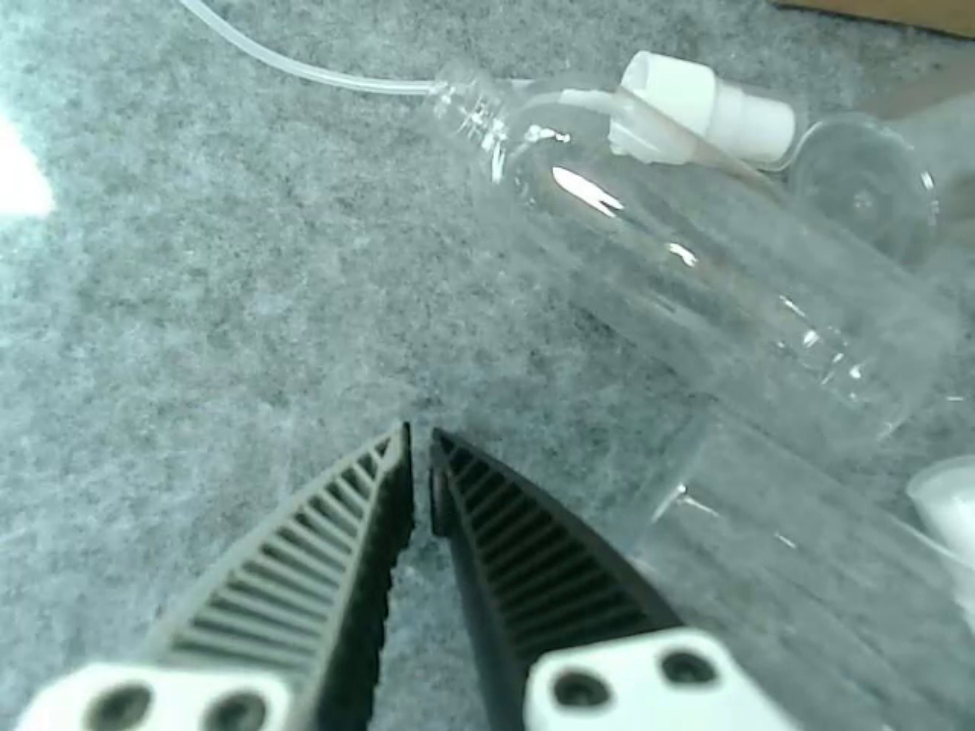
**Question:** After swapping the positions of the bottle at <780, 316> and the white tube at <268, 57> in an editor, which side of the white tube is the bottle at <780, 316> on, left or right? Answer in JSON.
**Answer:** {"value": "left"}

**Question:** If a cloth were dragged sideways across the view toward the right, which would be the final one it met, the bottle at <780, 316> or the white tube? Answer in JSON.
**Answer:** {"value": "the bottle"}

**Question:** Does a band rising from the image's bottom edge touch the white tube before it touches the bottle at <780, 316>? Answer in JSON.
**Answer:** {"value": "no"}

